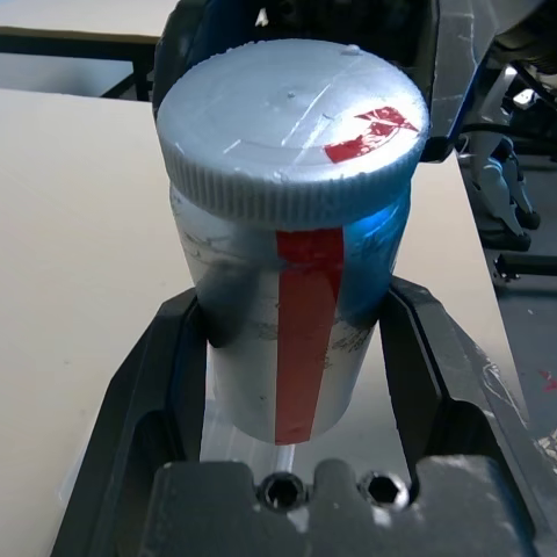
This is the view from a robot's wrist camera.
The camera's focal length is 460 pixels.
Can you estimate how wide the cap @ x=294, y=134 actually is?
1.9 inches

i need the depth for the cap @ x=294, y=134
3.2 inches

